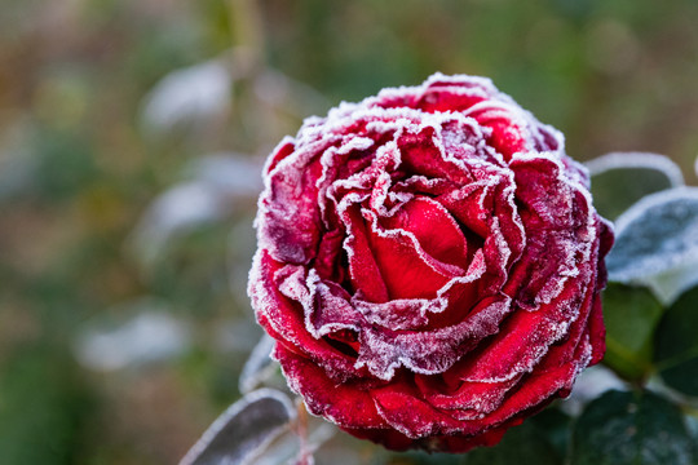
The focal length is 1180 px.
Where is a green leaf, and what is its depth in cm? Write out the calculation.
Position in the image: (630, 330)
Endpoints: (628, 286), (631, 379)
Size in the image = sqrt((631 - 628)^2 + (379 - 286)^2) = 93 px
Real size ≈ 2.0 cm
Distance from the camera = focal length * real size / size in the image = 1180 * 2.0 / 93 = 25.4 cm
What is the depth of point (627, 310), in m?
0.253
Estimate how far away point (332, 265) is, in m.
0.215
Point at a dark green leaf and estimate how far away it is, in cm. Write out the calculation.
Position in the image: (630, 180)
Endpoints: (592, 190), (677, 167)
Size in the image = sqrt((677 - 592)^2 + (190 - 167)^2) = 88 px
Real size ≈ 2.0 cm
Distance from the camera = focal length * real size / size in the image = 1180 * 2.0 / 88 = 26.8 cm
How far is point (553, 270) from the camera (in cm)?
20.6
